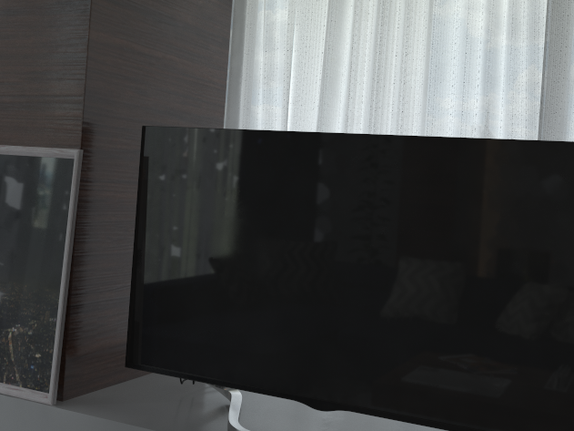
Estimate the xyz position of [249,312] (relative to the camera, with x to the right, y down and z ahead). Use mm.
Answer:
(-101, 259, 2179)

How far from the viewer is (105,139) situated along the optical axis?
233cm

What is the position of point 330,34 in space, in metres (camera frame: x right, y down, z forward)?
(0.19, -0.79, 3.47)

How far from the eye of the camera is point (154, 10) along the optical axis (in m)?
2.49

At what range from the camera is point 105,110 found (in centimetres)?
231

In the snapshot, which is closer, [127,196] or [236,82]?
[127,196]

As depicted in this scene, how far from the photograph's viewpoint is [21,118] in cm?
232

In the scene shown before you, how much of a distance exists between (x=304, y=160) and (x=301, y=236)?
198 mm

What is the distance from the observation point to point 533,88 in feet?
10.4

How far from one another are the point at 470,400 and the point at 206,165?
3.05 feet

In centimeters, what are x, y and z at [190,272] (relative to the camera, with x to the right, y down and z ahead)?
(-27, 16, 226)

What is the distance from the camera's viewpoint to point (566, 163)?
184 centimetres

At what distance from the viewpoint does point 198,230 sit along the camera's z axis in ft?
7.37

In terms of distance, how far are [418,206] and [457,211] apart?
0.31 ft

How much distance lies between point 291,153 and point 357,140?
0.19 meters

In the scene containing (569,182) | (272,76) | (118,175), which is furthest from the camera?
(272,76)

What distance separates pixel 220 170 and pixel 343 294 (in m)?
0.49

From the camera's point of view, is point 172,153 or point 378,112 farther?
point 378,112

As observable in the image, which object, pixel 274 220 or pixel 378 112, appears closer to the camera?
pixel 274 220

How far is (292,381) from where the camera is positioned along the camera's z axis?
2127mm

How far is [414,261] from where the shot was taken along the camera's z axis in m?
1.99

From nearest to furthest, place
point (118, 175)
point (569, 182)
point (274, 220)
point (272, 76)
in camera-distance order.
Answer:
1. point (569, 182)
2. point (274, 220)
3. point (118, 175)
4. point (272, 76)

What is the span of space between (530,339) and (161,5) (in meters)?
1.50
